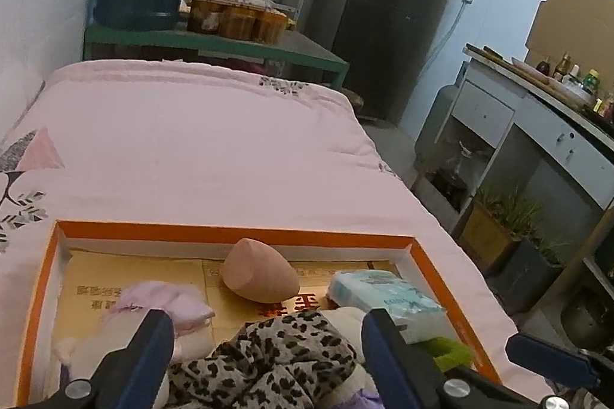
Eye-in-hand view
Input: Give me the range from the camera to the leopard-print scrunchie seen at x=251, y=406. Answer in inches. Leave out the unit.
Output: 5.6
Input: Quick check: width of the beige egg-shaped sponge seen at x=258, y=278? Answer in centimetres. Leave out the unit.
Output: 3.8
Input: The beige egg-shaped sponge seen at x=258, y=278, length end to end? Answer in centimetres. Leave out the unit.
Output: 5.5
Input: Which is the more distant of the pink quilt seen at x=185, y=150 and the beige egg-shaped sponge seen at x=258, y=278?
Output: pink quilt
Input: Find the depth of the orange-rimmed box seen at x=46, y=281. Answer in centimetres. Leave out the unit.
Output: 19.3
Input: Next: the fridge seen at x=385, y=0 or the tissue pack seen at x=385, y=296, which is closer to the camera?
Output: tissue pack
